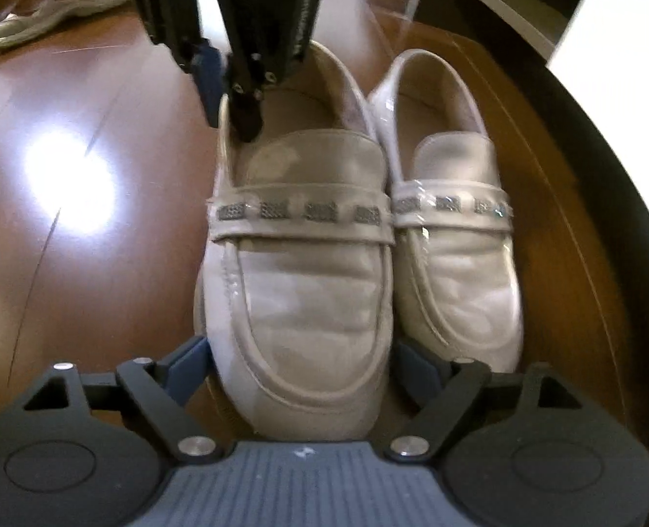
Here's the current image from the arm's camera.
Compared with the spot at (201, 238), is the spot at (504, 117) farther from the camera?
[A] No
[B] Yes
B
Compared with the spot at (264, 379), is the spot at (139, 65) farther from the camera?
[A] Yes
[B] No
A
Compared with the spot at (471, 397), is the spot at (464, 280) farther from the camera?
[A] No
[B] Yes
B
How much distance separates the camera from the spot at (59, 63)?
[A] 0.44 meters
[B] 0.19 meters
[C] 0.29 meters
C
